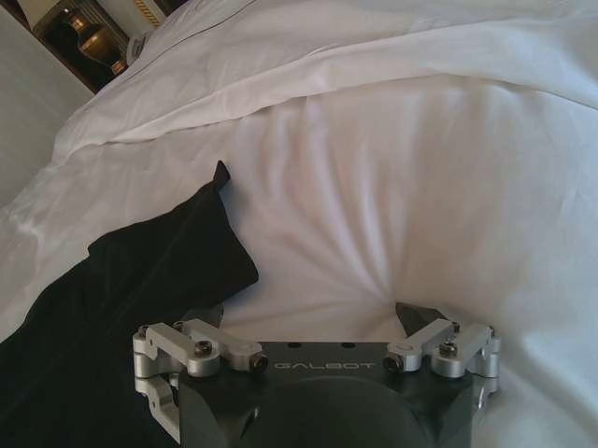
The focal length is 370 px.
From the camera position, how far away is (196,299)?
256mm

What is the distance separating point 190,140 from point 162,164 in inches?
1.78

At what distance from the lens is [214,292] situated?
25.0cm

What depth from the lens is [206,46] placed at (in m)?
0.543

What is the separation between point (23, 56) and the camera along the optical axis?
285.0 cm

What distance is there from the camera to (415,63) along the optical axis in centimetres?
24.6

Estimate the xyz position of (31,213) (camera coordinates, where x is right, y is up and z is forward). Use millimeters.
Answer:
(-554, 28, 759)

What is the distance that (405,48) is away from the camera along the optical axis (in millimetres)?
249

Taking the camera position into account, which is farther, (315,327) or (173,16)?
(173,16)

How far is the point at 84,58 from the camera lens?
3000mm

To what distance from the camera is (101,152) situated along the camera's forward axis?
28.37 inches

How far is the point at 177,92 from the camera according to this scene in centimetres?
52.4

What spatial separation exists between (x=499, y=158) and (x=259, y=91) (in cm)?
23.8

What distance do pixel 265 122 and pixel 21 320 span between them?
13.35 inches

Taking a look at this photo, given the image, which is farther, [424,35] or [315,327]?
[424,35]

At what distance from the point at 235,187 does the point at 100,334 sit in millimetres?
161

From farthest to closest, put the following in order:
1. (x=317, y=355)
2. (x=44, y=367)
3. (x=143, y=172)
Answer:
1. (x=143, y=172)
2. (x=44, y=367)
3. (x=317, y=355)

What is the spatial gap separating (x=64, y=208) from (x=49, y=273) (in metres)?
0.213

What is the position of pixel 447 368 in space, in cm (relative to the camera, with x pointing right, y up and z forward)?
(4.9, -4.6, 11.7)

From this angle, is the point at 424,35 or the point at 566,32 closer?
the point at 566,32

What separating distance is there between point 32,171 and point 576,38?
3.565m

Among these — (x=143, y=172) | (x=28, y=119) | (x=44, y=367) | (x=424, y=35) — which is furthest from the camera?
(x=28, y=119)

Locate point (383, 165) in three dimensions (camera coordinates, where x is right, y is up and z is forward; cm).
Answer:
(5.6, 3.9, 23.3)
